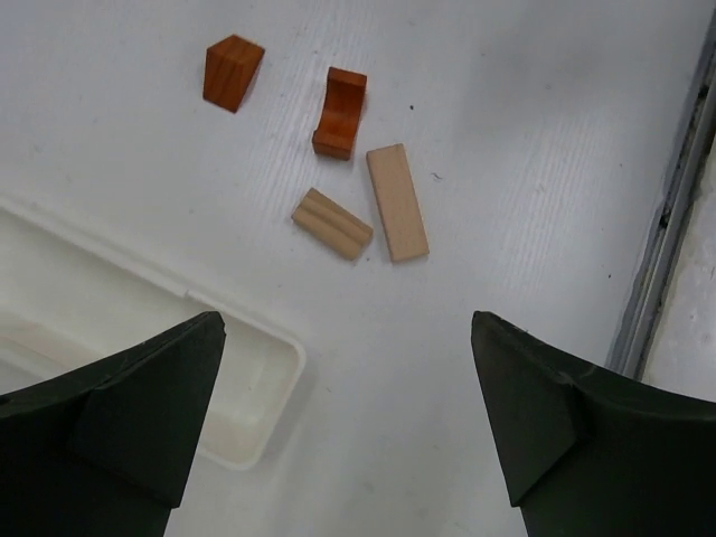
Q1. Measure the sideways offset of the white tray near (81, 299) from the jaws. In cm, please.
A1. left 21.6 cm

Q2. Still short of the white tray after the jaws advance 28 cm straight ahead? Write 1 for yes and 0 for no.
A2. 0

